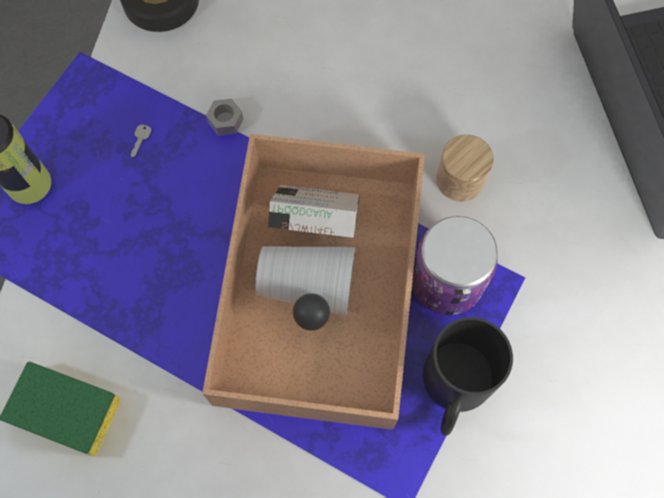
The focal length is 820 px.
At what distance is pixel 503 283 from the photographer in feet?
3.13

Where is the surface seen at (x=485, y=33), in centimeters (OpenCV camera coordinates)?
(20.1, -28.2, 107.5)

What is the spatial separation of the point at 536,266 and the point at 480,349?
0.13 metres

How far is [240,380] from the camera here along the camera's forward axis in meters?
0.91

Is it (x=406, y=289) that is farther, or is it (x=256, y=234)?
(x=256, y=234)

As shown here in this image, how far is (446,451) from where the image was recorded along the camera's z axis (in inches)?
35.10

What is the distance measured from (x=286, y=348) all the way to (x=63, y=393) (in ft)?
0.80

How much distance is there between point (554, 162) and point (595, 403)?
0.30 metres

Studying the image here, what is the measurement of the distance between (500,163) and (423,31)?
21.1 centimetres

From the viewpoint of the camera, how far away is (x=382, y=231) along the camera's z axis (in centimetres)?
97.5

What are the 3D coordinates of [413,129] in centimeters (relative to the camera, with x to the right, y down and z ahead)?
(10.2, -14.9, 102.6)

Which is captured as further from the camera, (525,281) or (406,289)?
(525,281)

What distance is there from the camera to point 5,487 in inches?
34.59

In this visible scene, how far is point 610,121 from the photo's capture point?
1.02 m

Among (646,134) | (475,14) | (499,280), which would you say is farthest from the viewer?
(475,14)

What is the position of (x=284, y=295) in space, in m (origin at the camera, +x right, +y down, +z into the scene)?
(-0.052, 0.051, 0.895)

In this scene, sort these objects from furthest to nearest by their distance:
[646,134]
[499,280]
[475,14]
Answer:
1. [475,14]
2. [499,280]
3. [646,134]

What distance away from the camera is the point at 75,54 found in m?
2.04

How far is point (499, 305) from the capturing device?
0.95 m

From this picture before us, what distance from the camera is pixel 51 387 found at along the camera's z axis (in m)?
0.88

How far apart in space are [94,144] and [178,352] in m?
0.29

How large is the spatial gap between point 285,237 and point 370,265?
10.6 centimetres

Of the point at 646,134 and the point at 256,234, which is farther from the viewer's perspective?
the point at 256,234
